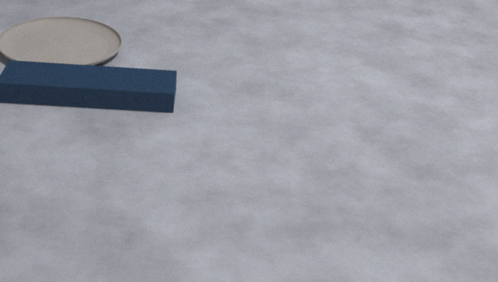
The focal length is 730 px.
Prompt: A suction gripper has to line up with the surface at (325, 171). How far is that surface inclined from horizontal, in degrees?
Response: 0 degrees.

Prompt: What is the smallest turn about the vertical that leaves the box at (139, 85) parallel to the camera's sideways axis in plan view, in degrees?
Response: 2 degrees.

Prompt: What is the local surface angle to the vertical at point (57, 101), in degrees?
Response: 0 degrees.

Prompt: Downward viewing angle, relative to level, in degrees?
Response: 32 degrees.

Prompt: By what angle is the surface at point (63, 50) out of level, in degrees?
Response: 0 degrees.

